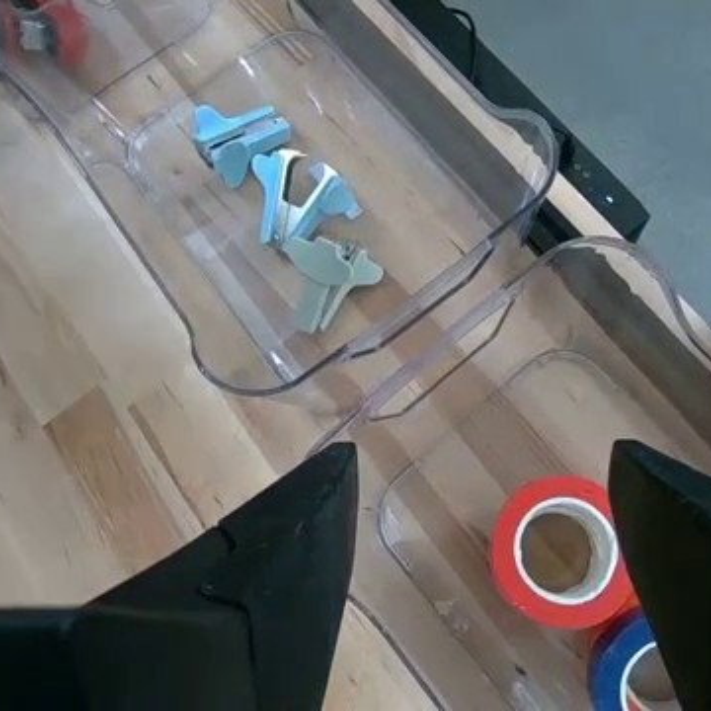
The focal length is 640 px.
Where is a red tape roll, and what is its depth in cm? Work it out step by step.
Position in the image: (571, 496)
Endpoints: (535, 480), (575, 629)
Size in pixels = √((575 - 535)² + (629 - 480)²) = 154 px
Actual size ≈ 6.0 cm
Depth = focal length · actual size / size in pixels = 640 · 6.0 / 154 = 24.9 cm
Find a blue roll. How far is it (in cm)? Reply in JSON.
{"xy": [625, 642], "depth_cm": 24.8}
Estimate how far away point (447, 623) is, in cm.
30.7
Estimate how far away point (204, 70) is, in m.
0.41
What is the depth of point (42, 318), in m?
0.37
